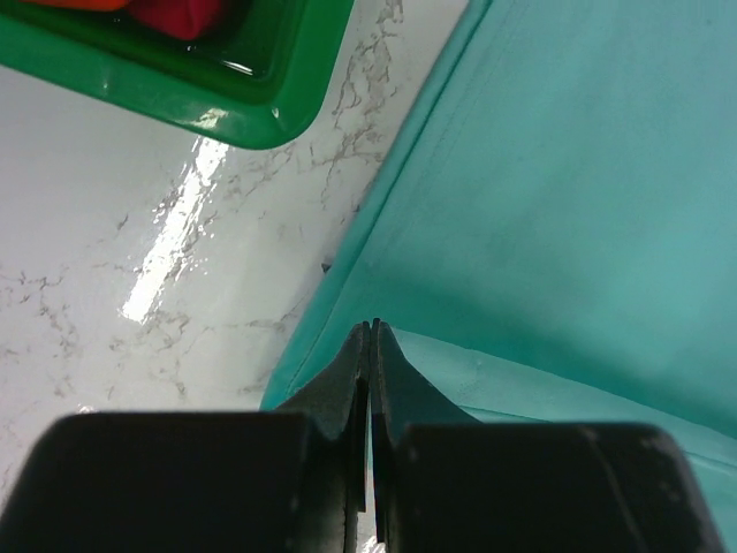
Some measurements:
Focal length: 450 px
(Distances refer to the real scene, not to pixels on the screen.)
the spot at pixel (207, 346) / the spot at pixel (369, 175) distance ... 104 mm
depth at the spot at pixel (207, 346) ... 202 mm
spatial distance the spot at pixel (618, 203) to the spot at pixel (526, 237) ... 47 mm
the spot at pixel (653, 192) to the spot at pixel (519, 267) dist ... 72 mm
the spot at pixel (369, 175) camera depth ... 188 mm
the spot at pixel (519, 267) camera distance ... 212 mm
